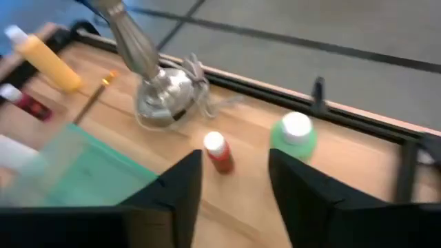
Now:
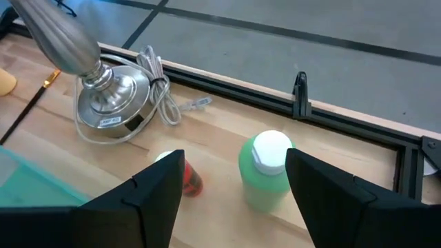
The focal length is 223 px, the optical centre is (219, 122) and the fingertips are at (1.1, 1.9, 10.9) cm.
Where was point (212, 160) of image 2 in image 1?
[243, 146]
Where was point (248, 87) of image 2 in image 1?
[274, 89]
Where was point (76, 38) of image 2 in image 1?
[145, 46]
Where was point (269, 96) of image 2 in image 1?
[292, 97]
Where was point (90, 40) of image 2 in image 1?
[153, 47]
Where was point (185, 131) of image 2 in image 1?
[220, 123]
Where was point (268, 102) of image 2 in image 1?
[291, 102]
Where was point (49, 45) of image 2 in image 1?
[127, 51]
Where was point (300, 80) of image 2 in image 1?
[319, 84]
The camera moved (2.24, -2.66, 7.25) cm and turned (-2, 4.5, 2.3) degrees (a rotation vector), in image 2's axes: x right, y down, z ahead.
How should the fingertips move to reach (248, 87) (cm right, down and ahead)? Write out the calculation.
Same point in image 1: (274, 89)
Lens distortion: small
With the camera's turn undone = (274, 89) rotated by (2, -4.5, -2.3) degrees = (255, 80)
Disparity in x = 255 - 248 = 7 px, too small to triangulate
Estimated depth ≈ 36.5 cm
Right of the camera = (x - centre x) * depth / focal length = (248 - 219) * 36.5 / 223 = 4.7 cm
Down from the camera = (y - centre y) * depth / focal length = (87 - 122) * 36.5 / 223 = -5.7 cm
From the fingertips = (right, down, depth) - fingertips = (4.7, -5.7, 36.5) - (1.1, 1.9, 10.9) = (3.6, -7.6, 25.6) cm
Would closing now pinch that exact spot? no
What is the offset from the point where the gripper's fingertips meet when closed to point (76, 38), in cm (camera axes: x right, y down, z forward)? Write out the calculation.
Same point in image 1: (145, 46)
Lens distortion: small
With the camera's turn undone = (145, 46) rotated by (2, -4.5, -2.3) degrees = (121, 38)
Disparity in x = 121 - 76 = 45 px
Pixels from centre = 121 - 219 = -98 px
Depth = (focal length * move right - pixels from centre * move ahead) / disparity = (223 * 2.24 - (-98) * 7.25) / 45 = (499.52 - (-710.5)) / 45 = 1210.02 / 45 = 26.9 cm
Right of the camera ≈ -17.4 cm
Down from the camera ≈ -10.2 cm
From the fingertips = (right, down, depth) - fingertips = (-17.4, -10.2, 26.9) - (1.1, 1.9, 10.9) = (-18.5, -12.1, 16.0) cm
Would closing now pinch that exact spot? no
